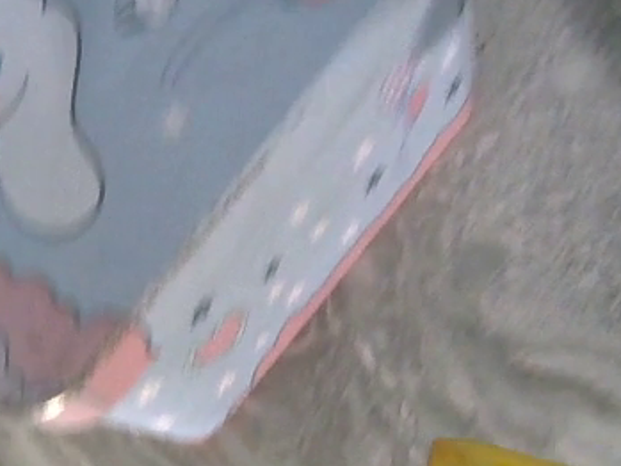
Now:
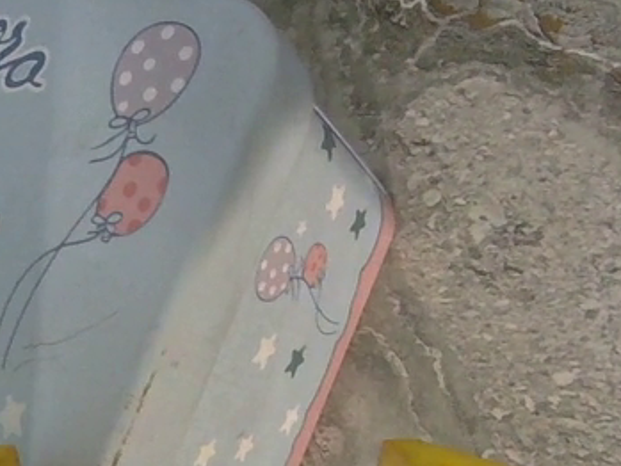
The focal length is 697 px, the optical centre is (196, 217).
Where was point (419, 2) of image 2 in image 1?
out of view
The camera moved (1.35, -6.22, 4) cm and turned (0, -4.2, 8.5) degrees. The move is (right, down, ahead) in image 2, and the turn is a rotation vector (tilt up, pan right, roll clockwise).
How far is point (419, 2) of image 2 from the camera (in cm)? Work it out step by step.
Same point in image 1: out of view, so can't triangulate
Estimated depth: about 17.2 cm
